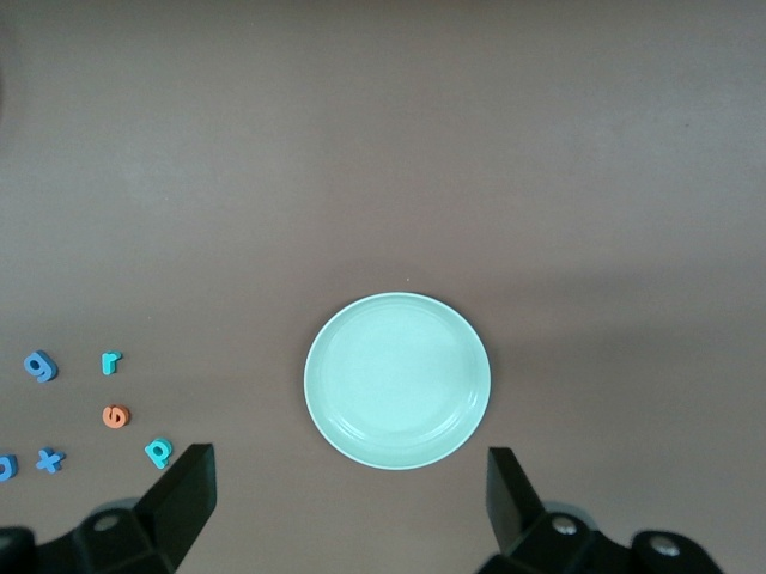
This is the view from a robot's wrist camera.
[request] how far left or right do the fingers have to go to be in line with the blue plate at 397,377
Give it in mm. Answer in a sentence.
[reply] Centering the tool tip on the blue plate at 397,377 calls for a sideways translation of 27 millimetres to the right.
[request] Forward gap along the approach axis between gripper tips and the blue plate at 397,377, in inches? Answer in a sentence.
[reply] The approach depth from the fingertips to the blue plate at 397,377 is about 13.4 inches.
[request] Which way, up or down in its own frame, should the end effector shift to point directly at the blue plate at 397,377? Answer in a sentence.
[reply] To aim directly at the blue plate at 397,377, the end effector must shift, in its own frame, down.
